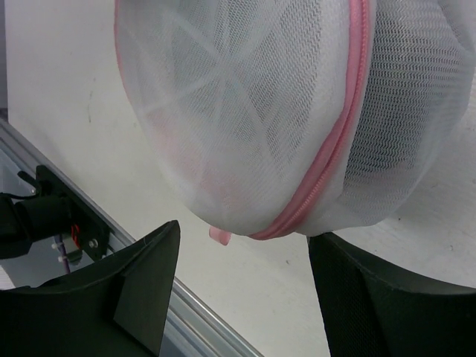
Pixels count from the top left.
The distance from the camera to the bag at 293,115 is 93 millimetres.
To center on the pink zipper at 314,181, the arm must translate right.
The side of the gripper that the bag at 293,115 is on is the right.
